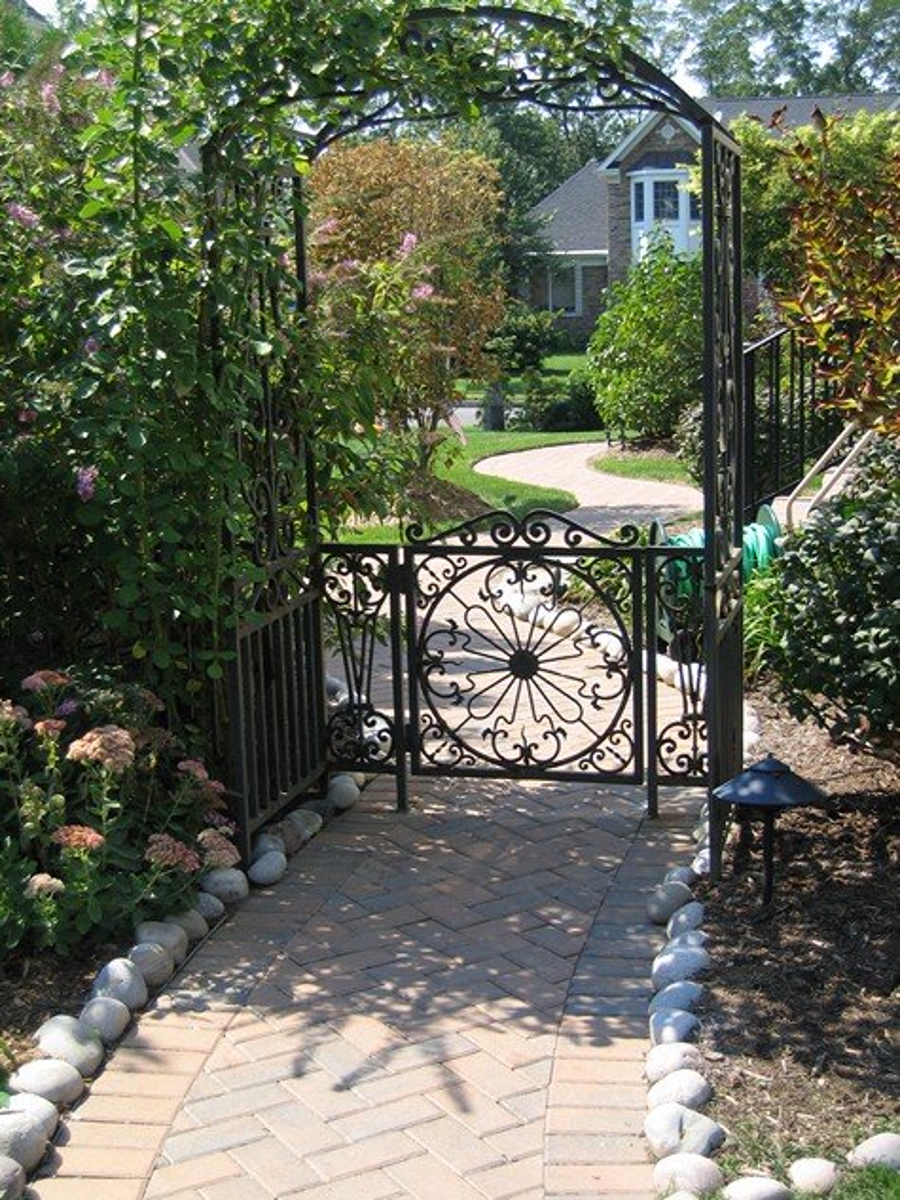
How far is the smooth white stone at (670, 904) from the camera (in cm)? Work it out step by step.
Edge pixels: (650, 921), (687, 886)
Physical size ≈ 15.2 cm
Size in the image = √((687 - 650)² + (921 - 886)²) = 51 px
Focal length ≈ 1600 px
Depth = focal length × physical size / size in the image = 1600 × 15.2 / 51 = 476.9 cm
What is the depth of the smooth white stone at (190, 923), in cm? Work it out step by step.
Edge pixels: (167, 916), (198, 941)
Physical size ≈ 11.7 cm
Size in the image = √((198 - 167)² + (941 - 916)²) = 40 px
Depth = focal length × physical size / size in the image = 1600 × 11.7 / 40 = 468.0 cm
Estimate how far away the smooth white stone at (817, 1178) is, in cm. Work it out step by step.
Edge pixels: (787, 1174), (840, 1174)
Physical size ≈ 10.5 cm
Size in the image = 840 - 787 = 53 px
Depth = focal length × physical size / size in the image = 1600 × 10.5 / 53 = 317.0 cm
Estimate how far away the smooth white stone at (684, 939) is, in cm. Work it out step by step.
Edge pixels: (668, 940), (708, 939)
Physical size ≈ 11.0 cm
Size in the image = √((708 - 668)² + (940 - 939)²) = 40 px
Depth = focal length × physical size / size in the image = 1600 × 11.0 / 40 = 440.0 cm
